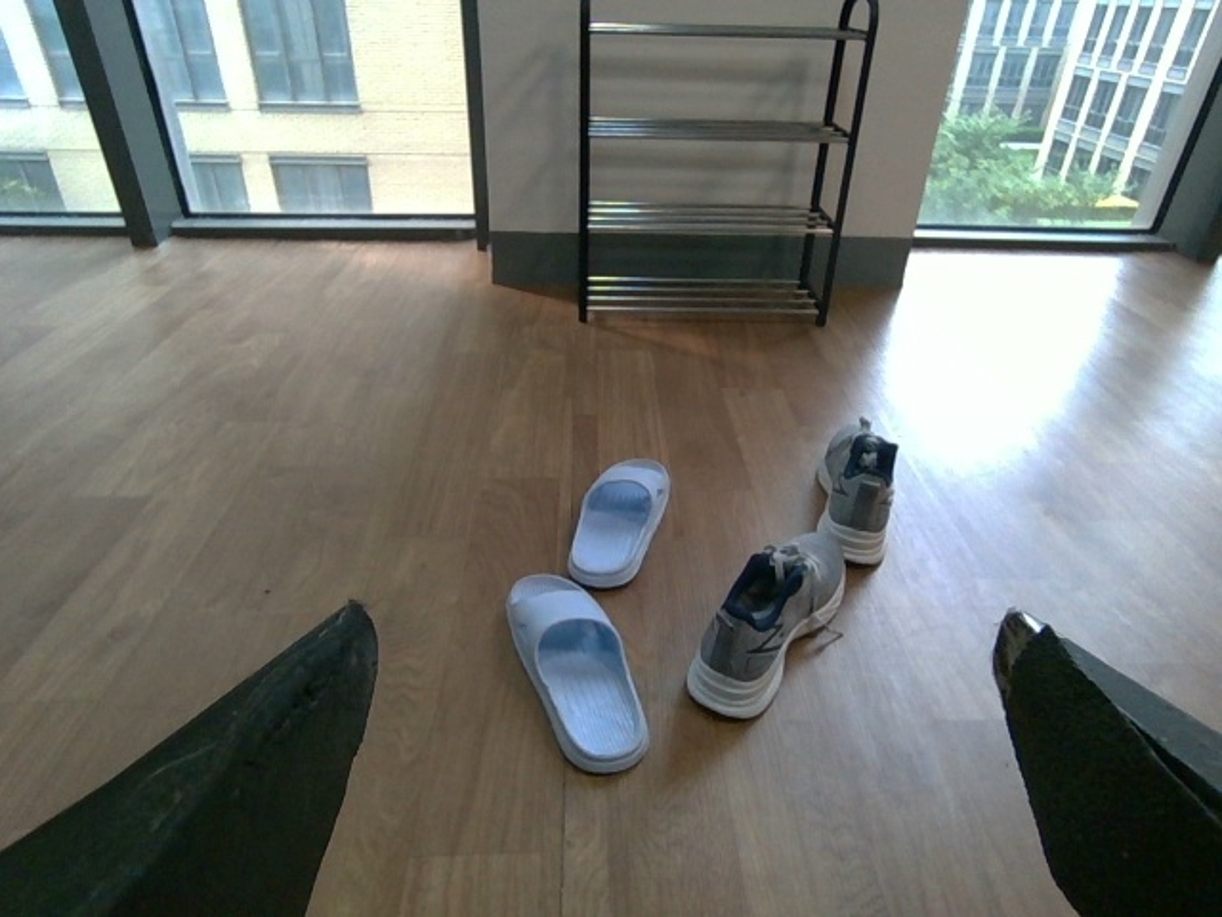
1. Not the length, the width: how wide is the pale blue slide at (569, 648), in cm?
9.3 centimetres.
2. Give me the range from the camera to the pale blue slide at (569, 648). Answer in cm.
74.9 centimetres.
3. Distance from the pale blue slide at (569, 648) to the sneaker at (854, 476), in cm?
38.7 centimetres.
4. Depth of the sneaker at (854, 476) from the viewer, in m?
0.884 metres.
